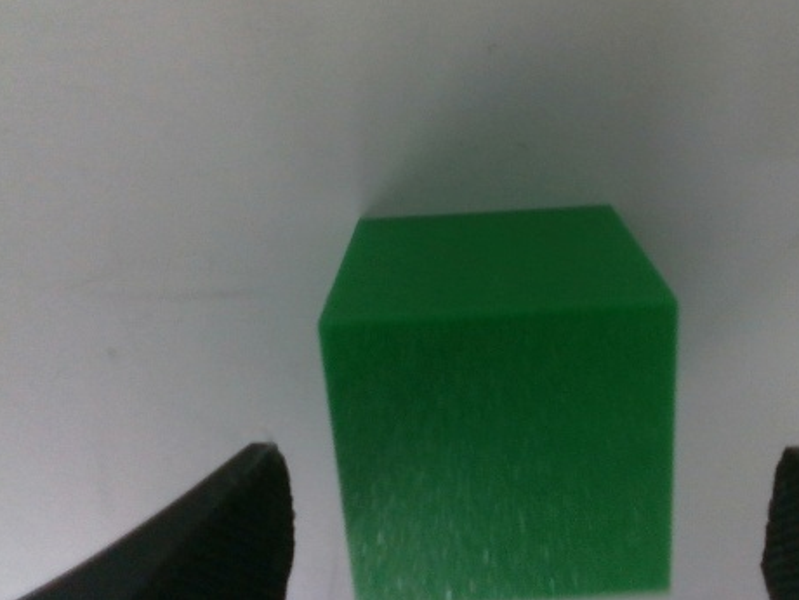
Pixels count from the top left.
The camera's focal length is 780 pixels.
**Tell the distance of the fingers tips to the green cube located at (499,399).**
24 mm

